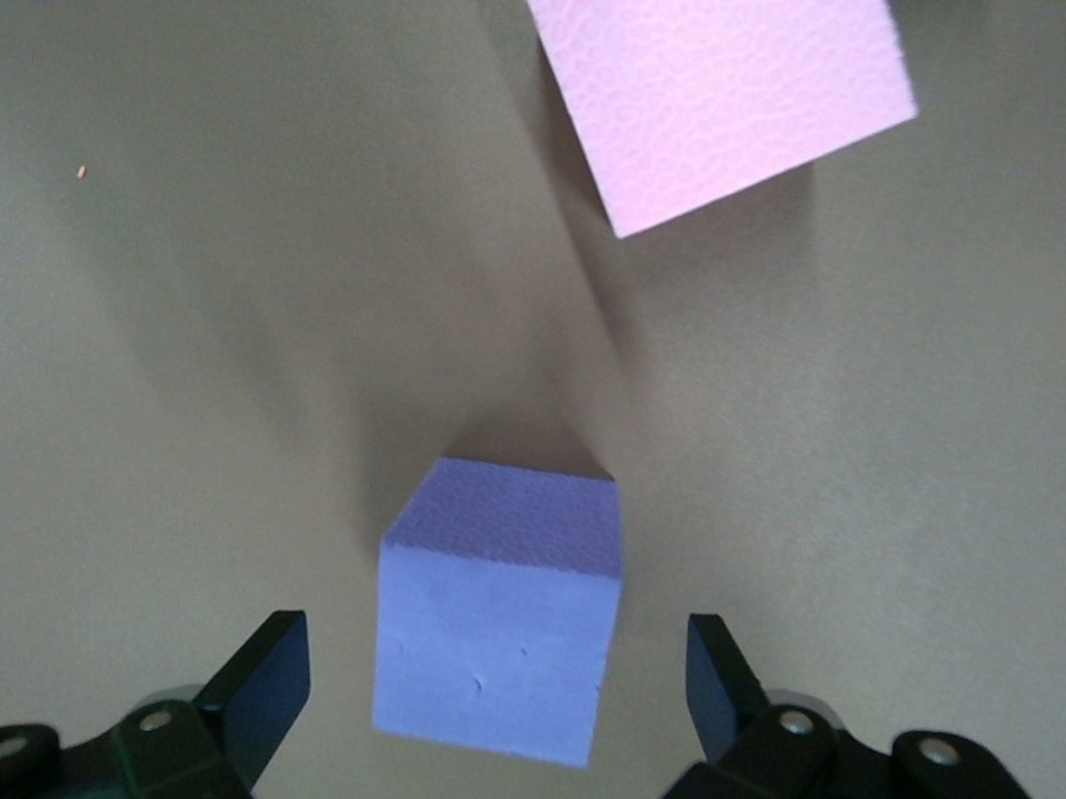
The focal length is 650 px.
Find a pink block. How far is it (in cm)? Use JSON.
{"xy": [697, 99], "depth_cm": 12.1}
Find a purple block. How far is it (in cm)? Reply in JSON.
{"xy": [502, 556], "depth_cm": 15.4}
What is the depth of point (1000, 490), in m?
0.20
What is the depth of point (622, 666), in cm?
23.0
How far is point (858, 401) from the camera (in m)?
0.20
